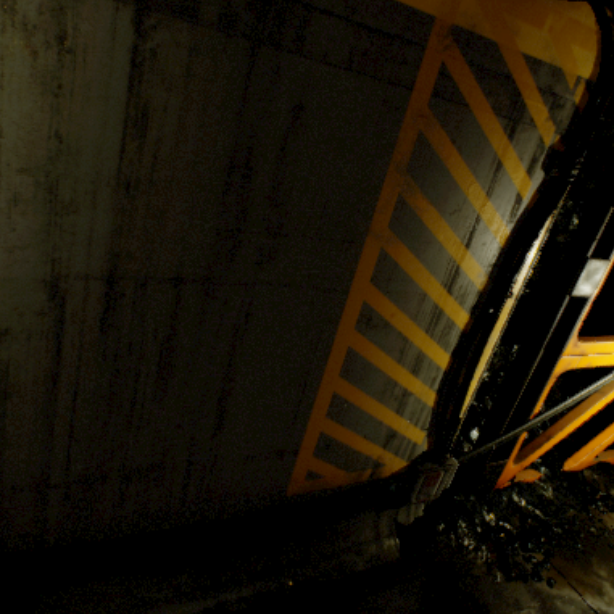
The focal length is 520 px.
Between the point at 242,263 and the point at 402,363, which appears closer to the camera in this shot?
the point at 242,263

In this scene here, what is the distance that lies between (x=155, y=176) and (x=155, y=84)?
20.9 inches

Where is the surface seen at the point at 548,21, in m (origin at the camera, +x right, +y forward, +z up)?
(1.87, 3.80, 2.20)

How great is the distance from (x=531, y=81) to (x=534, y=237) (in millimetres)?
1469

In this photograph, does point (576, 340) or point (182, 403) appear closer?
point (182, 403)

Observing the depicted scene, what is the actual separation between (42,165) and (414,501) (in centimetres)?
525

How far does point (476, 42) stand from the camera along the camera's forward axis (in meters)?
3.63

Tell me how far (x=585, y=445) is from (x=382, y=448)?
4.68 meters

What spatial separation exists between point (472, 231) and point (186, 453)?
3.14 metres

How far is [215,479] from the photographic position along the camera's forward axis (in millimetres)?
4700

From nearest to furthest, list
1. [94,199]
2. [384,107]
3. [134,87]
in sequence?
1. [134,87]
2. [94,199]
3. [384,107]

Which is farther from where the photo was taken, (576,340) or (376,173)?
(576,340)

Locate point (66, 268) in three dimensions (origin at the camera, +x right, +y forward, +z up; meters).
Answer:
(-1.46, 3.21, 0.24)

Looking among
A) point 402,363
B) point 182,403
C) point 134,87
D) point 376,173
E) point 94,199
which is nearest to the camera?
point 134,87

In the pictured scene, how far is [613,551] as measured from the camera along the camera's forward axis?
707cm

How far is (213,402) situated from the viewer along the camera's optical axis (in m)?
4.25

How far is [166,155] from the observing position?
312cm

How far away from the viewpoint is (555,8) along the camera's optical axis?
12.4 feet

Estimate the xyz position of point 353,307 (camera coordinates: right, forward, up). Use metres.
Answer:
(0.41, 4.39, 0.01)

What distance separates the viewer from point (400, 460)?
585cm

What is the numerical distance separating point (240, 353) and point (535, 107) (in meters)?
3.17

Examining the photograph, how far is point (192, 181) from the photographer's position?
10.7ft

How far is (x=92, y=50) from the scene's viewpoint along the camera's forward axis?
2.70 m
